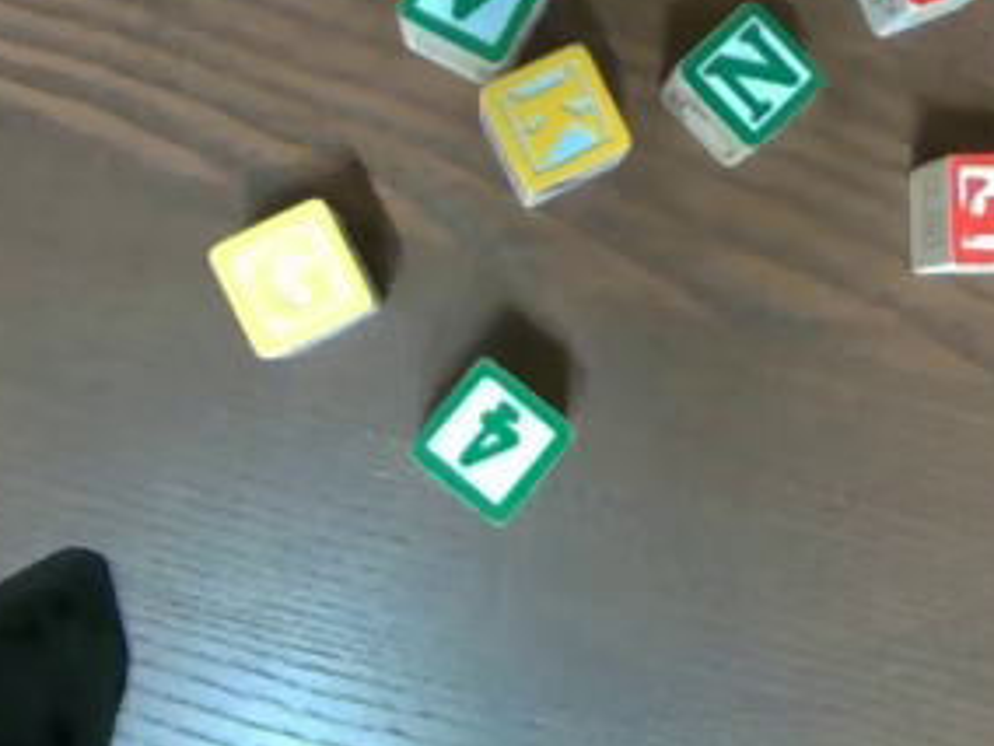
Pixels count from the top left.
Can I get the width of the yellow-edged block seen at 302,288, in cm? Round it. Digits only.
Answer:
3
